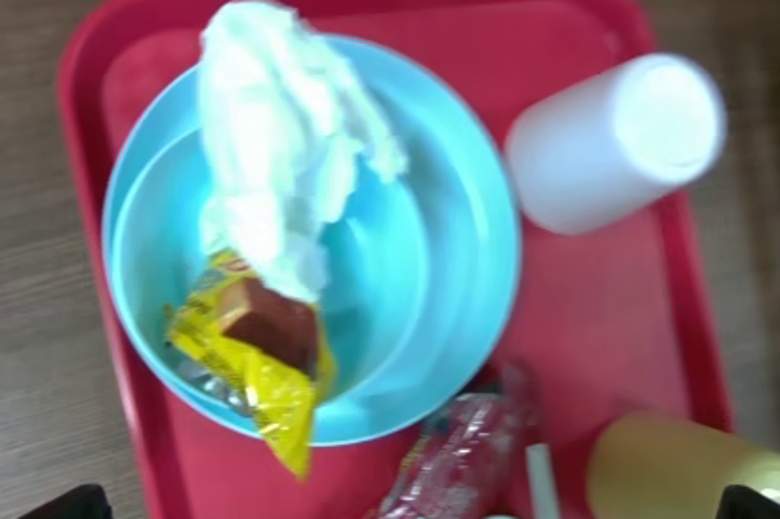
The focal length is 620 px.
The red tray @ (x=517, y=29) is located 11.8 inches from the end effector's fingertips.
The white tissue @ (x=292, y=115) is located 6.3 inches from the end effector's fingertips.
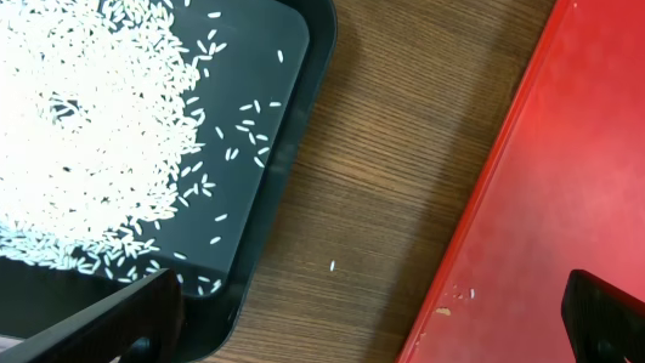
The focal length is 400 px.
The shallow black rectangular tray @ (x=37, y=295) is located 7.4 inches from the end effector's fingertips.
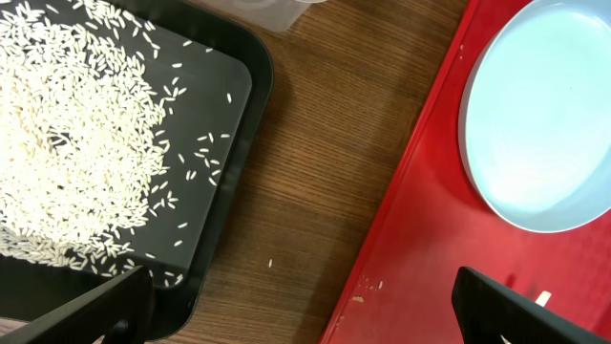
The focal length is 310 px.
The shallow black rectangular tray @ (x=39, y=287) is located 7.4 inches from the end effector's fingertips.
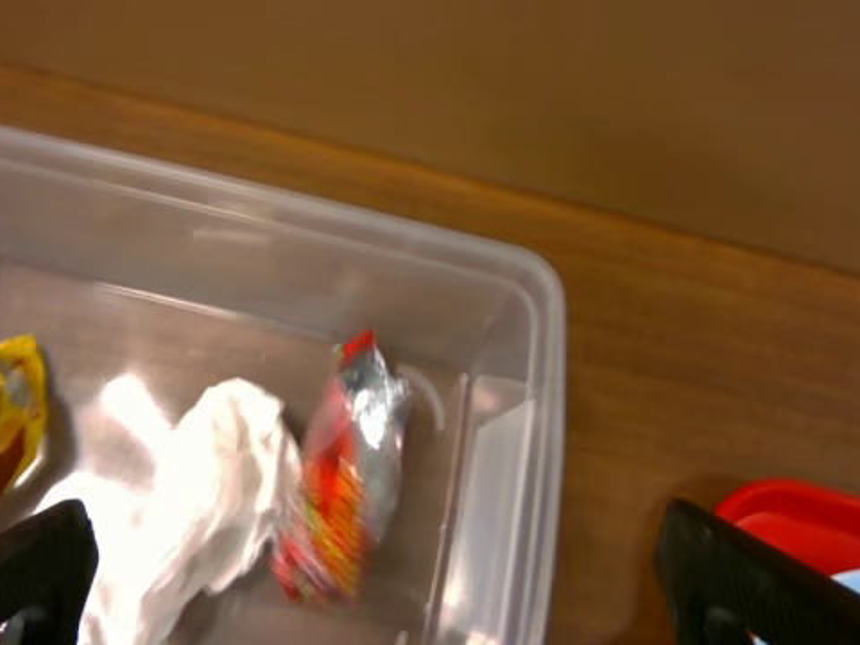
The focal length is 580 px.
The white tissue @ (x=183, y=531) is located 6.4 inches from the end effector's fingertips.
